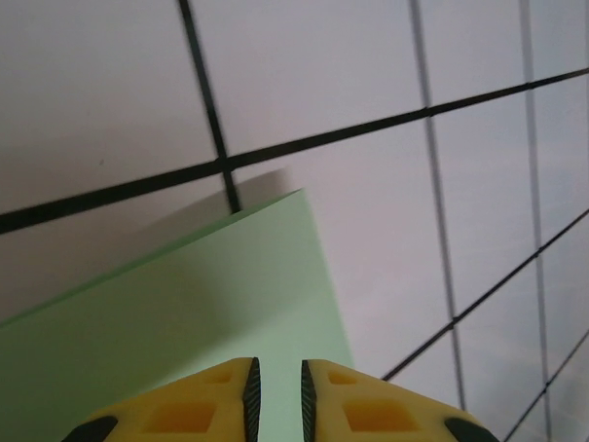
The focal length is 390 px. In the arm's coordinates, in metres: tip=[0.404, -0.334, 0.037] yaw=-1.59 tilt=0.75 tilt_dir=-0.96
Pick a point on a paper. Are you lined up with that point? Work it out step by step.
Paper: at (191, 322)
Going straight down, the gripper lands at: (231, 349)
Gap right in the image ≈ -0.012 m
Gap up in the image ≈ 0.010 m
Image right, in the arm's axes = (cos(yaw), sin(yaw)) = (cos(-1.59), sin(-1.59)) = (-0.019, -1.000)
Image up, in the arm's axes = (-sin(yaw), cos(yaw)) = (1.000, -0.019)
Move = gap right * image right + gap up * image up = -0.012 * (-0.019, -1.000) + 0.010 * (1.000, -0.019) = (0.010, 0.012) m
Goal = tip + move = (0.404, -0.334) + (0.010, 0.012) = (0.414, -0.322) m
Length of the move = sqrt(0.010^2 + 0.012^2) = 0.016 m
Lined up (within 0.02 m)? 0.016 < 0.02, so yes
